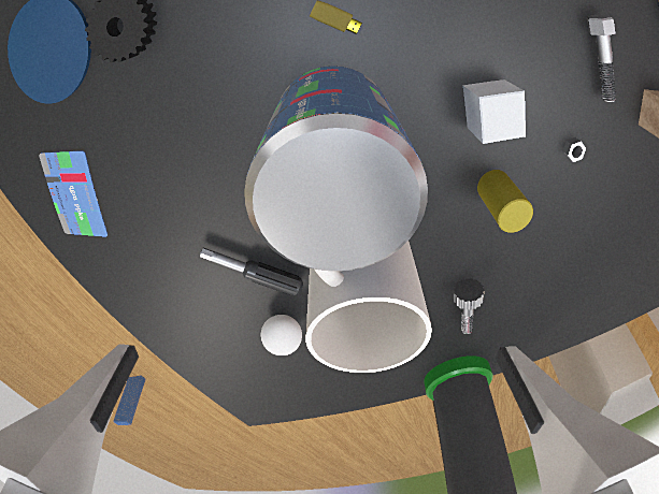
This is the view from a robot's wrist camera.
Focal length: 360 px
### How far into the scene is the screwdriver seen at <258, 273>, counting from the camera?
11.4 inches

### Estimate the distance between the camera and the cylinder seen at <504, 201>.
8.5 inches

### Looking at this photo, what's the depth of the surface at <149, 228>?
10.9 inches

